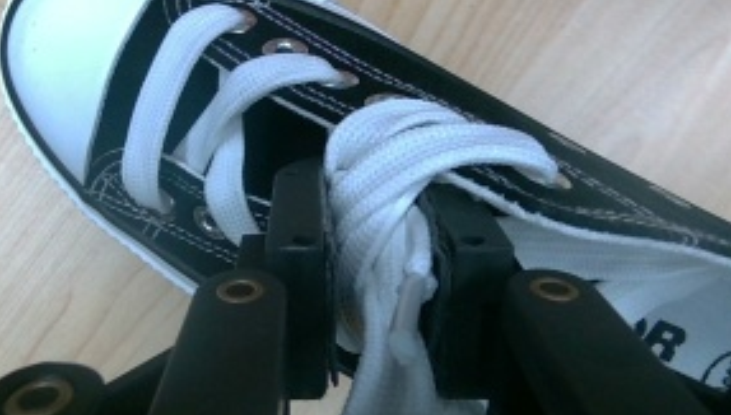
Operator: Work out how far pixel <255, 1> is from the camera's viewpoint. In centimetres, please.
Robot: Close to 13.8 cm.
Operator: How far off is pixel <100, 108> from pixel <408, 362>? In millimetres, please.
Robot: My estimate is 113 mm.
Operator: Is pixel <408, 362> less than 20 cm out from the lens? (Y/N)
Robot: Y
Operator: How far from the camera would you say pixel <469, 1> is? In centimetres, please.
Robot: I'd estimate 21.1 cm.
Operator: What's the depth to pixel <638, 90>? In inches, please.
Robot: The depth is 8.4 in.
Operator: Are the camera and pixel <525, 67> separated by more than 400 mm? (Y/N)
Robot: N
